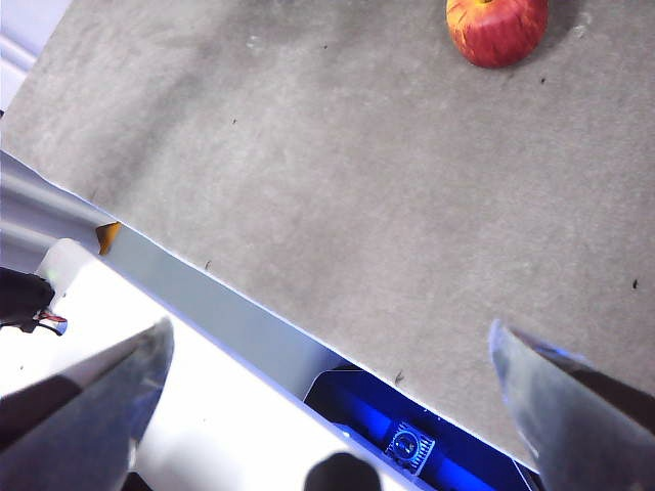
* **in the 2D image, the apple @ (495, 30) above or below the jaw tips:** above
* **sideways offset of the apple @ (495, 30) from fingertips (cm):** right 11
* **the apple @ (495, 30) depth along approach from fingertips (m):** 0.24
